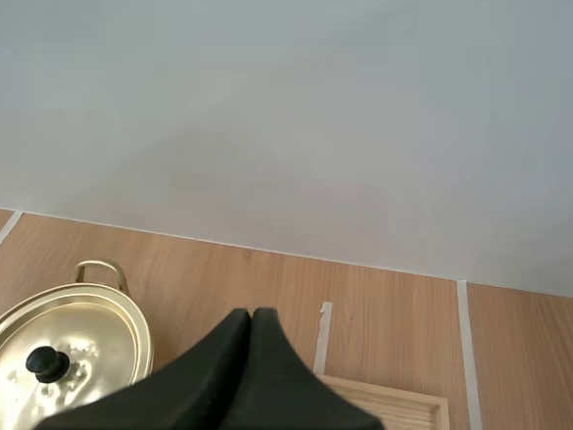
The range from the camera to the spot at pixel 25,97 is 36 cm.
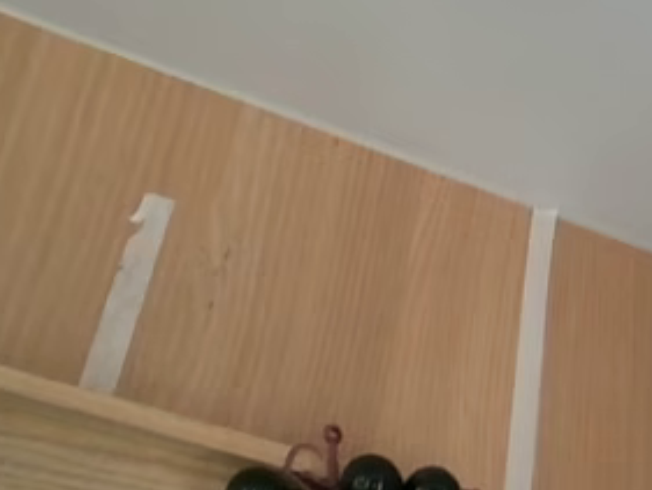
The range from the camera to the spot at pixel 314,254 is 37 cm.
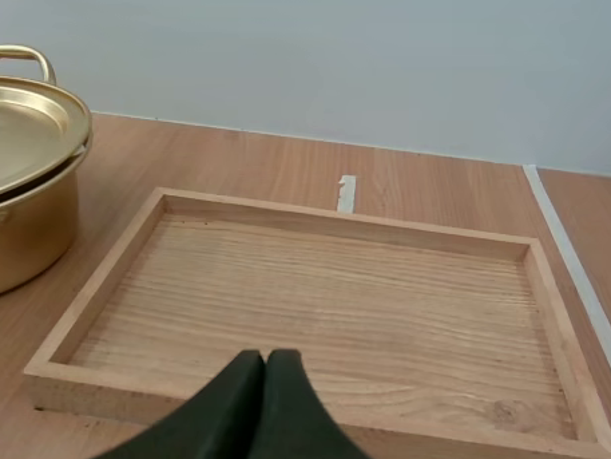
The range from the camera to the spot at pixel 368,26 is 42 cm.
